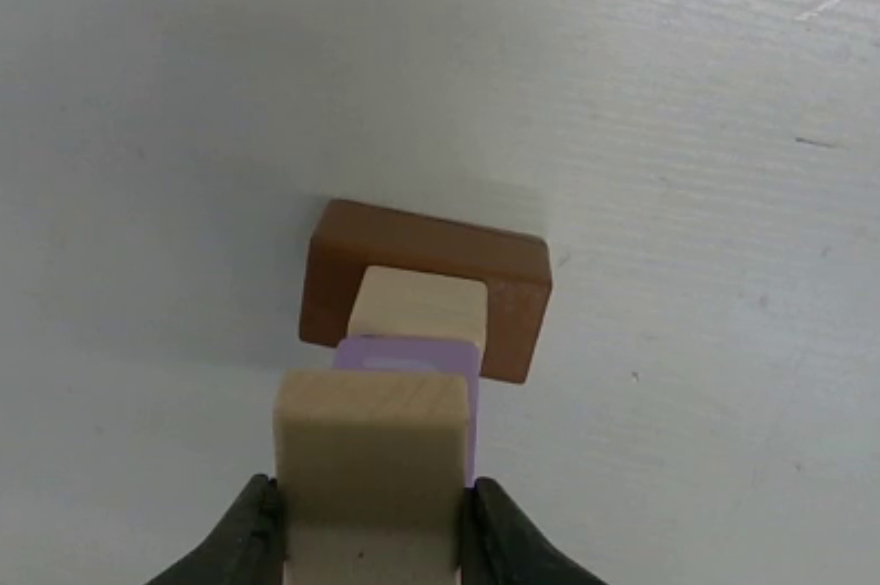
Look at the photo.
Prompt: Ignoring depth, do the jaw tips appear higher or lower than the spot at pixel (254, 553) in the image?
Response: In the image, the jaw tips appear higher than the spot at pixel (254, 553).

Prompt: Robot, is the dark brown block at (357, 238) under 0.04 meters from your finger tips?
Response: No

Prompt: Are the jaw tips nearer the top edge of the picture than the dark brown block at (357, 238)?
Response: No.

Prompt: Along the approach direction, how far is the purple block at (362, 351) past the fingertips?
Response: Approximately 3.9 centimeters.

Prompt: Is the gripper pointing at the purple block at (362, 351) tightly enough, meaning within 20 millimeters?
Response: Yes

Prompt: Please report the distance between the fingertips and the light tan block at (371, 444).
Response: The gap is 1.9 centimeters.

